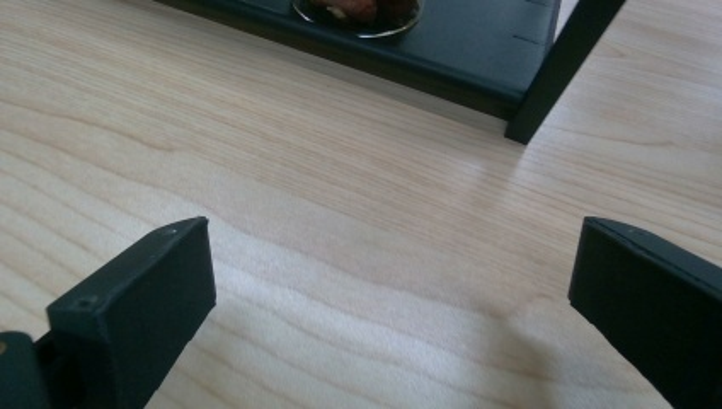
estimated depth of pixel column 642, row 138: 6.3 in
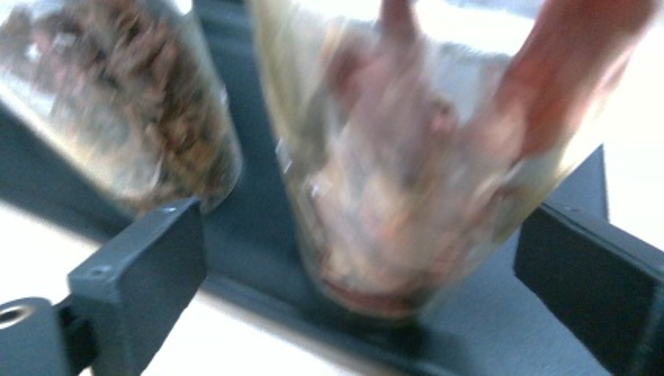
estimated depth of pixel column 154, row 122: 4.7 in
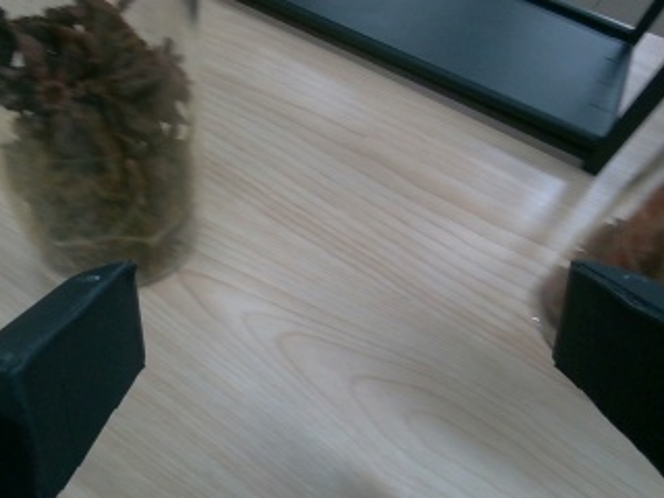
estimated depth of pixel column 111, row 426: 5.2 in
